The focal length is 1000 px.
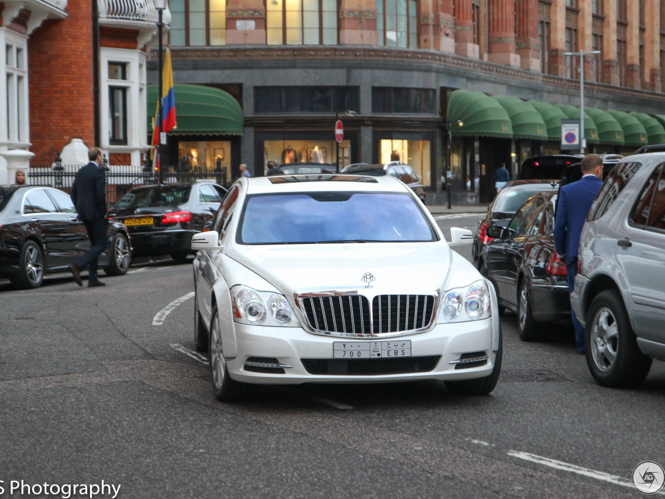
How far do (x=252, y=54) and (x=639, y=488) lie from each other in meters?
41.9

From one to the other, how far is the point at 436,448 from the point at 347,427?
696 millimetres

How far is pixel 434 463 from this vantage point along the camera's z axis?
17.1 feet

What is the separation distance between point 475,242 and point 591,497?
9647 millimetres

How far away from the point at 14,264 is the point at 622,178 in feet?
33.2

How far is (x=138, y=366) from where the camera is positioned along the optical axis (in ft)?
27.5

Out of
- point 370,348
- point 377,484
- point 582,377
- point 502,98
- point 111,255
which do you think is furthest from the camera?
point 502,98

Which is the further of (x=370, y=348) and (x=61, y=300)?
(x=61, y=300)

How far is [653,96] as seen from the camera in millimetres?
70684

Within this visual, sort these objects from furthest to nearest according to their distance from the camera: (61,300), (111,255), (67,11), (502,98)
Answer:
(502,98) > (67,11) > (111,255) > (61,300)

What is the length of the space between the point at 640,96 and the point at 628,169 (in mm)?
64796

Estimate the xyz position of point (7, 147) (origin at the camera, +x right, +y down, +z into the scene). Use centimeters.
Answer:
(-800, -252, 2475)

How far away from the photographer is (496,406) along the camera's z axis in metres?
6.68

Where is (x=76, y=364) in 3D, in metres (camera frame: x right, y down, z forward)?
(-2.17, 0.97, 8.51)

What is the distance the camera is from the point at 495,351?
267 inches

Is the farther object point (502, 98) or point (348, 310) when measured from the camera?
point (502, 98)

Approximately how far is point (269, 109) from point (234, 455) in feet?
133

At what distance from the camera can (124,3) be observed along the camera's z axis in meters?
30.6

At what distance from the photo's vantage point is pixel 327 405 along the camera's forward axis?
6735 millimetres

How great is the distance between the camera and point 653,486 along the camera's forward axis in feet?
15.9

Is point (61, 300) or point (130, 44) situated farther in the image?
point (130, 44)

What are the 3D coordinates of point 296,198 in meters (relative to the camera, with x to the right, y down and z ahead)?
(-0.28, -0.40, 7.87)

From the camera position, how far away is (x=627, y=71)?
6790cm
